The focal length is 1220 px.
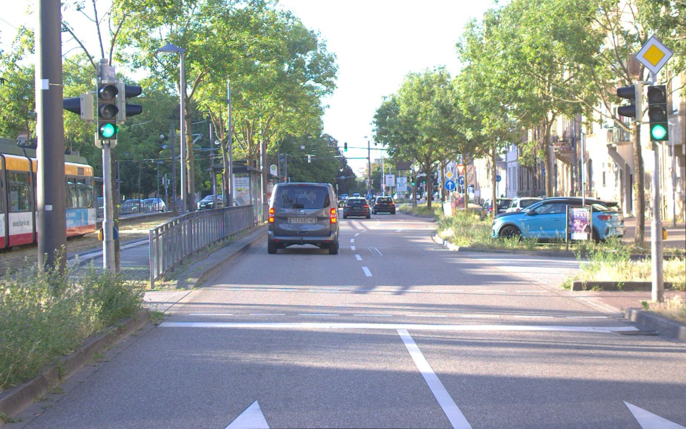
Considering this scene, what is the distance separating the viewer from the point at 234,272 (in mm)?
24208

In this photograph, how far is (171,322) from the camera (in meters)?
15.0

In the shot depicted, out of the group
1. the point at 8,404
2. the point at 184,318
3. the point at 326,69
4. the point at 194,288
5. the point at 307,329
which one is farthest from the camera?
the point at 326,69

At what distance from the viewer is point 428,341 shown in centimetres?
1330

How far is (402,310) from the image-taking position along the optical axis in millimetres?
16605

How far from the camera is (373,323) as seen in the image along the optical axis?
15.1 m

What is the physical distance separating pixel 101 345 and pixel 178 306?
227 inches

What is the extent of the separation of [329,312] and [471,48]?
103 feet

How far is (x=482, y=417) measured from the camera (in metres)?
8.67

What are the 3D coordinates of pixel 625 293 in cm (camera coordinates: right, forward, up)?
(453, 1950, -132)

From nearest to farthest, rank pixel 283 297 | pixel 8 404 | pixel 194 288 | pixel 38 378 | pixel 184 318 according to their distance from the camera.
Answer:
pixel 8 404, pixel 38 378, pixel 184 318, pixel 283 297, pixel 194 288

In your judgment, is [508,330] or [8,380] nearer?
[8,380]

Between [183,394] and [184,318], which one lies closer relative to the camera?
[183,394]

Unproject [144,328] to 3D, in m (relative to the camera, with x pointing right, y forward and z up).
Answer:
(-2.20, 13.71, -1.31)

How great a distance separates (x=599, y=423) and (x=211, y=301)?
1021 cm

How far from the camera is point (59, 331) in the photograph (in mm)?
9501

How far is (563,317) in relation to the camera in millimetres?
15914

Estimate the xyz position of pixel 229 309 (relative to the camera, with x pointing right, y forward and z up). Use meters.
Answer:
(-1.52, 16.72, -1.34)

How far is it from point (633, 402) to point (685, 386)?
48.1 inches

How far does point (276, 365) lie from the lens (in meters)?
11.1

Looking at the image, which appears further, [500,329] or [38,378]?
[500,329]

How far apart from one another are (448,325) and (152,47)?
1691 centimetres

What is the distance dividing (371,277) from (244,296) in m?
4.57
